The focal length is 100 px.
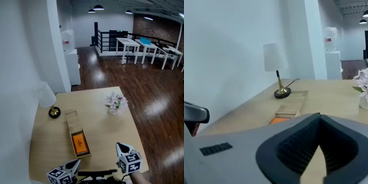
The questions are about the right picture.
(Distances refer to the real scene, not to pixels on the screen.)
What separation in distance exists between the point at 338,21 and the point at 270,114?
14.845 feet

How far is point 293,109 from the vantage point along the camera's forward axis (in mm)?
476

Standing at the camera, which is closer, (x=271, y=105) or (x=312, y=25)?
(x=271, y=105)

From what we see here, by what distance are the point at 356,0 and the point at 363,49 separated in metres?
2.322

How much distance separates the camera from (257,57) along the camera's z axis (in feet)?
2.893

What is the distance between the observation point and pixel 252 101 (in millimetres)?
841

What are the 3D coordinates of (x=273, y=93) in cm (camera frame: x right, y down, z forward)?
(-2.4, 1.3, 86.8)

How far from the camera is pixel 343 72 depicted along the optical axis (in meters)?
2.506

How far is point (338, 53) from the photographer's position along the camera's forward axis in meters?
1.359

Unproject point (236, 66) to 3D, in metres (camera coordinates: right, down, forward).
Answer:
(-0.295, -0.166, 0.770)

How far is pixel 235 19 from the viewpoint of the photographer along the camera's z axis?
2.200 feet

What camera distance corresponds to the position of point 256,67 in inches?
35.13

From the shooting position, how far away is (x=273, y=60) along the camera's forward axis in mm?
646

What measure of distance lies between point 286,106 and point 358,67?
10.852 ft

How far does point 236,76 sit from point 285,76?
22.26 inches

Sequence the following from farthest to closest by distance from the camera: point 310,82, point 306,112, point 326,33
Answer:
point 326,33, point 310,82, point 306,112

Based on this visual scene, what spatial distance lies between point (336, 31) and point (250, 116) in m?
1.684

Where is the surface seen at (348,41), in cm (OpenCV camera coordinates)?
(326.0, -231.1, 345.8)

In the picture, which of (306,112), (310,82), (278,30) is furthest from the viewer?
(278,30)

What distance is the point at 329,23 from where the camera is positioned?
2.296m

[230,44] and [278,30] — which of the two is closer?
[230,44]

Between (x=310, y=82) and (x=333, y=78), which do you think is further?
(x=333, y=78)

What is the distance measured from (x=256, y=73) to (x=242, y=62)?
0.152 m
